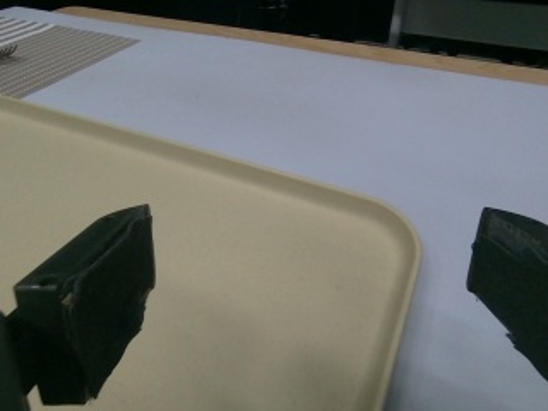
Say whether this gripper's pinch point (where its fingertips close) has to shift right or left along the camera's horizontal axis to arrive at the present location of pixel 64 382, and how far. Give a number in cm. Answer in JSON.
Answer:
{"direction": "left", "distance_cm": 4.4}

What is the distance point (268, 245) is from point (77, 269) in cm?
14.4

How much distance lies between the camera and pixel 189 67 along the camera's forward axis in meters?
0.383

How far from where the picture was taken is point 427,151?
0.266 metres

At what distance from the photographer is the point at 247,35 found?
0.494m

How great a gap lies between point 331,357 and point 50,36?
0.519 m

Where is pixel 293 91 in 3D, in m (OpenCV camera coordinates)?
(0.018, -0.103, 0.336)

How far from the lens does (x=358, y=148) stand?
0.270m

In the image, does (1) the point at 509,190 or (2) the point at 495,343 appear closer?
(2) the point at 495,343

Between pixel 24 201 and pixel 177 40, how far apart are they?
0.957ft

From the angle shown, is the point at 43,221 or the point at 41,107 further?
the point at 41,107

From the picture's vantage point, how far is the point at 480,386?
0.485ft

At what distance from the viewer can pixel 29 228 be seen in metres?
0.213

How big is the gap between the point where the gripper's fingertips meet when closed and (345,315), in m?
0.076

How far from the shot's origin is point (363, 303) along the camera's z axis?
0.574ft

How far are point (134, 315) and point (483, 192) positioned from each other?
0.736 feet

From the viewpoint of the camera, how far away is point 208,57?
15.84 inches

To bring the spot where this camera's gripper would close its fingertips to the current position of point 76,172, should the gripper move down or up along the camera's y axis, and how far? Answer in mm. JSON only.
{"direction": "up", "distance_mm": 31}

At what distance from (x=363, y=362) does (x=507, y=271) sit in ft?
0.308

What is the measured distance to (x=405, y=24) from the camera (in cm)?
151.6

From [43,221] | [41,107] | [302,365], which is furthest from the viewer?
[41,107]

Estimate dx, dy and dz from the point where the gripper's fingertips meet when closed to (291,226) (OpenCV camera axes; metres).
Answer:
(0.002, 0.004, 0.099)

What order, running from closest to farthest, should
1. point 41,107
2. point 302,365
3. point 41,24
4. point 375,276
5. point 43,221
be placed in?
point 302,365, point 375,276, point 43,221, point 41,107, point 41,24

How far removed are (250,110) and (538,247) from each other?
0.882 ft

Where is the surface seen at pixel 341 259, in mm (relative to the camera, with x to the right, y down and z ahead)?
(35, 28, 194)

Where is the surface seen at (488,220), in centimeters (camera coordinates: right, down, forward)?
(4.8, 0.3, 8.2)

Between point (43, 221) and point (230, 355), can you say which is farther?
point (43, 221)
